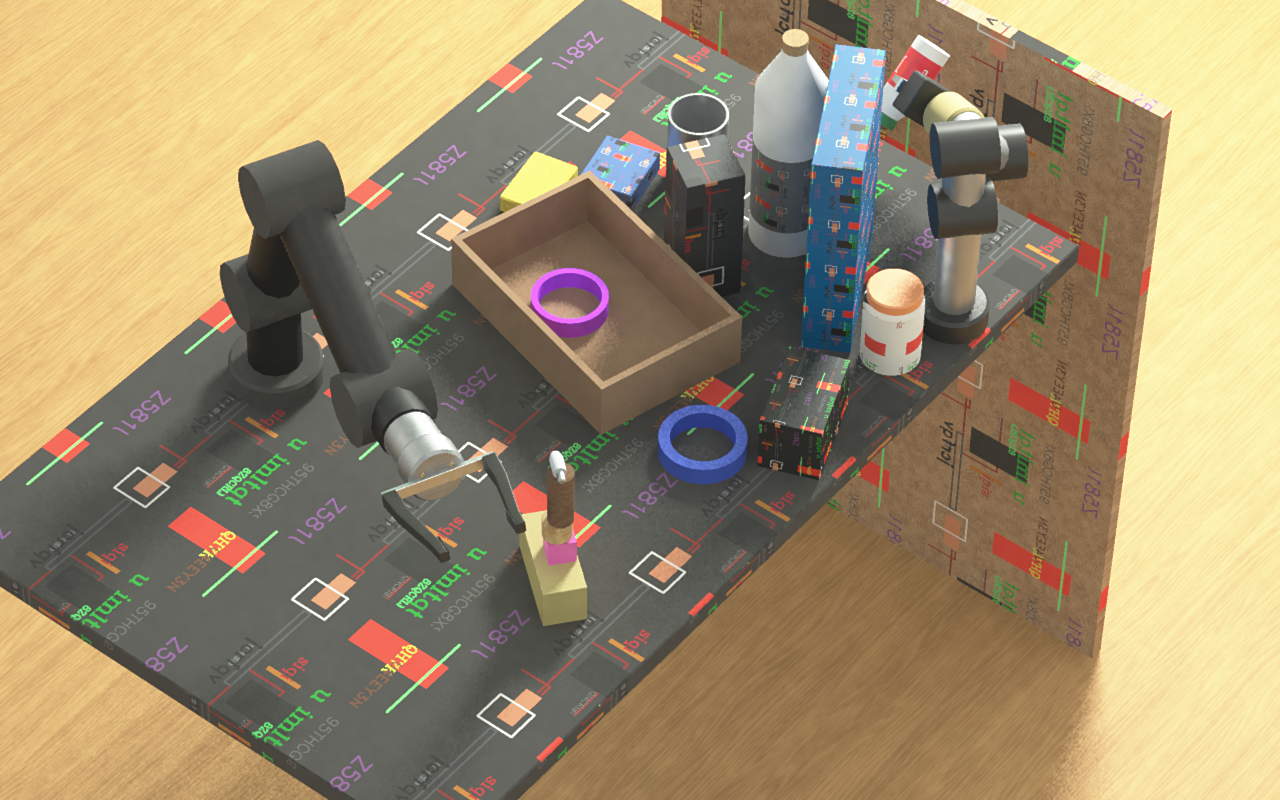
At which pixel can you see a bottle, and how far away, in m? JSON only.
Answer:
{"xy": [785, 147], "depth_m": 5.476}

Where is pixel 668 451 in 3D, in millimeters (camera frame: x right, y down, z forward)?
(32, 59, 5352)

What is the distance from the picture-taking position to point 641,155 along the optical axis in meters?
5.681

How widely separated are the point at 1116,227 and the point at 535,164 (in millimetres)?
728

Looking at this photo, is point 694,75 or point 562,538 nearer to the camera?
point 562,538

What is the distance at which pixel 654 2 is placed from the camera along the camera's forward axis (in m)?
7.247

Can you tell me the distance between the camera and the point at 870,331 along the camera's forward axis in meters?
5.430

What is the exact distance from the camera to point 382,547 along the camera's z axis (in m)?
5.276

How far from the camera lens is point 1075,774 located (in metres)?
6.205

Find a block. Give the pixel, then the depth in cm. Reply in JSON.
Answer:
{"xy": [552, 581], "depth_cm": 517.5}

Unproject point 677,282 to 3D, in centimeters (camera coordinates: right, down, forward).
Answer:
(4.4, -13.7, 551.0)

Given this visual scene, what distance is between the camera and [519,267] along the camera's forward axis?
219.78 inches

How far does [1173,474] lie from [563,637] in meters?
1.627

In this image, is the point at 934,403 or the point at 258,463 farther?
the point at 934,403

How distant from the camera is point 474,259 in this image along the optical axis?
5.488 m

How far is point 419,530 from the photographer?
16.290 ft

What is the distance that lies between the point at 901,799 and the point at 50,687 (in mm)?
1143

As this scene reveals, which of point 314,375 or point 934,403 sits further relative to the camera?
point 934,403

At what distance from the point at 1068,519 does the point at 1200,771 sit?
0.376 meters
